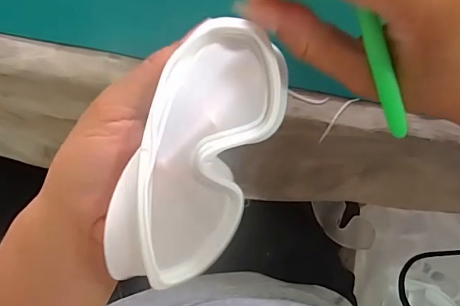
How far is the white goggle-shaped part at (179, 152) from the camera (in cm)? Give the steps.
Edges: (250, 23), (148, 281)
Real size ~ 12.1 cm
Size in pixels = sqrt((250 - 148)**2 + (281 - 23)**2) = 277 px
Focal length ~ 450 px
Depth = focal length * real size / size in pixels = 450 * 12.1 / 277 = 19.7 cm
